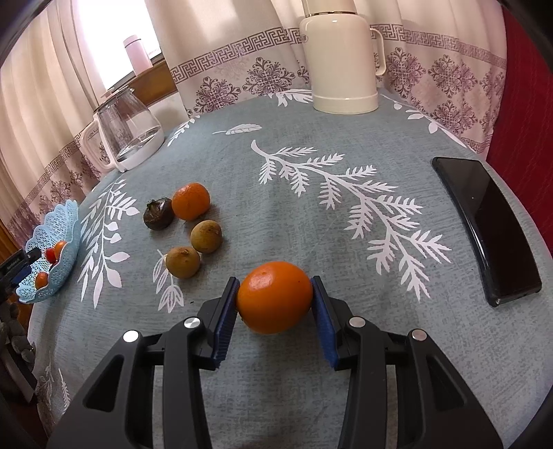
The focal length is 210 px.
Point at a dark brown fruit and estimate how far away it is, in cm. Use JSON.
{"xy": [158, 216], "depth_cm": 20.4}
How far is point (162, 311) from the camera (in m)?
0.145
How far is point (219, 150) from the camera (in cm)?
29.9
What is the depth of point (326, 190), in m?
0.188
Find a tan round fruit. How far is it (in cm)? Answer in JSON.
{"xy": [206, 236], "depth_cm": 16.4}
